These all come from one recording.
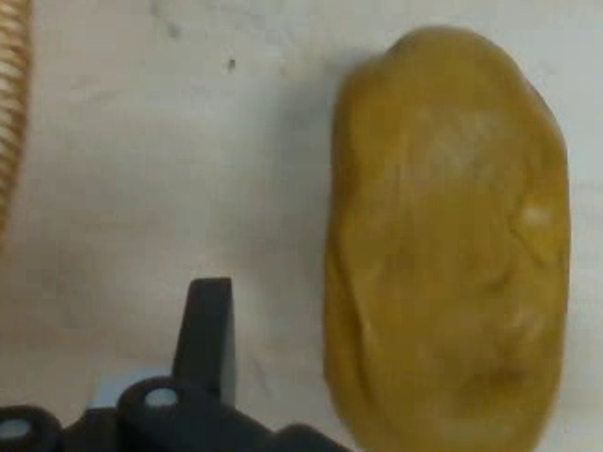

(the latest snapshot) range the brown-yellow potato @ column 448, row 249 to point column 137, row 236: 85 mm.
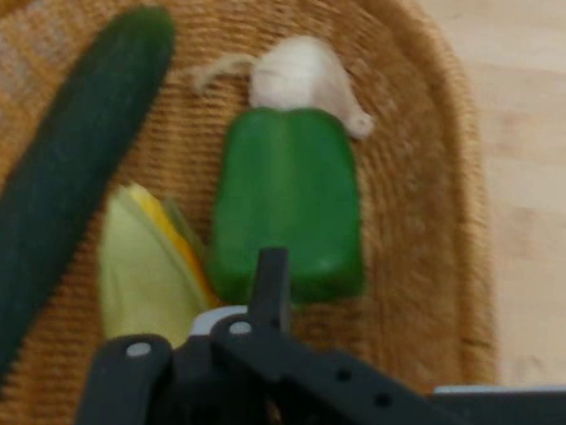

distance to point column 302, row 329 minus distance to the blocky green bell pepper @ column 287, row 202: 51 mm.
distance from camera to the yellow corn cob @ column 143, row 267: 306 mm.
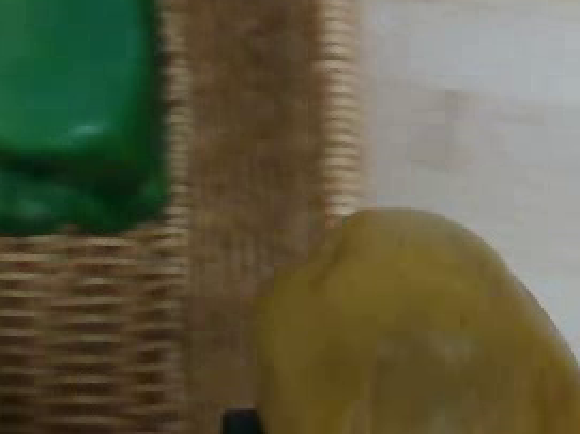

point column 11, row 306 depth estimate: 329 mm.
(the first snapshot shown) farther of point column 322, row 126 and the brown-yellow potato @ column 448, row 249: Point column 322, row 126.
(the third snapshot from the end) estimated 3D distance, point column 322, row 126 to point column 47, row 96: 68 mm.
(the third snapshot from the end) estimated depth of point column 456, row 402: 221 mm.
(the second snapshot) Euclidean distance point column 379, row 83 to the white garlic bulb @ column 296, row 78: 49 mm.
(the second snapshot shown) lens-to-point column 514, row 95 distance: 368 mm.
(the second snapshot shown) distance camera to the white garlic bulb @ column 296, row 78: 320 mm.
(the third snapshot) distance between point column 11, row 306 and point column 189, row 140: 64 mm.
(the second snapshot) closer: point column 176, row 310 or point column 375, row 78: Point column 176, row 310.
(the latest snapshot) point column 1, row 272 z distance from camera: 331 mm.
